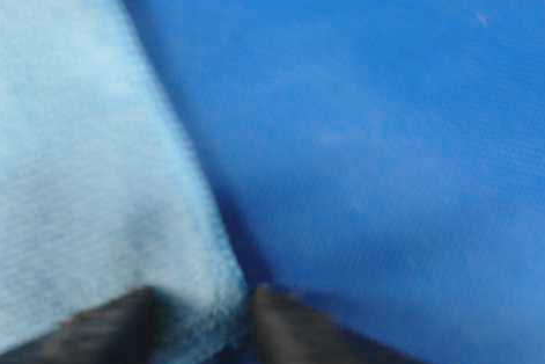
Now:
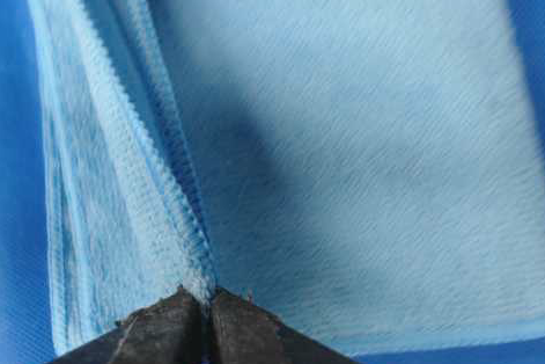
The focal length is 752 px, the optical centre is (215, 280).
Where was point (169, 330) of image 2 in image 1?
on the gripper
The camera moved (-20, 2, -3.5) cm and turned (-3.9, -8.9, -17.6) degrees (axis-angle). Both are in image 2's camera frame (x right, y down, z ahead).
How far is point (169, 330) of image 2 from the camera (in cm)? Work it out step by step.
Match in image 1: it moves with the camera, so can't triangulate
Depth ~ 12.1 cm
